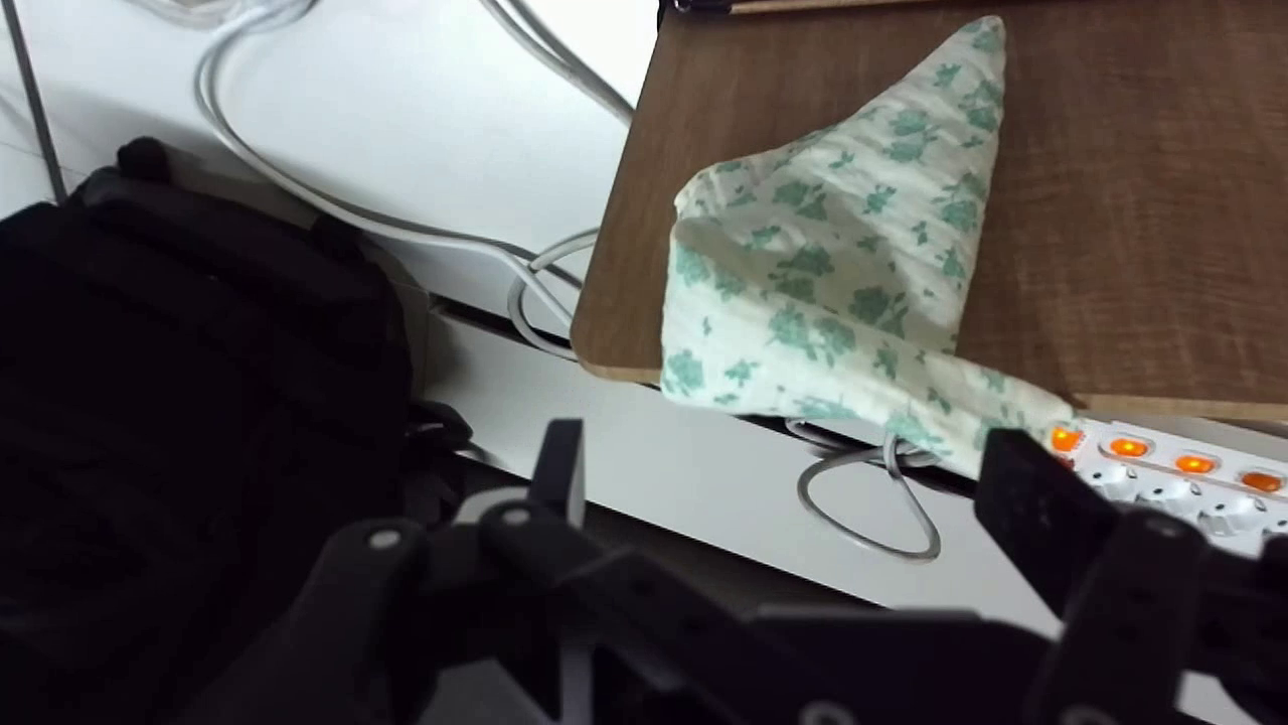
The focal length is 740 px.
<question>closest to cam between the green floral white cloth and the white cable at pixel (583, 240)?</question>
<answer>the green floral white cloth</answer>
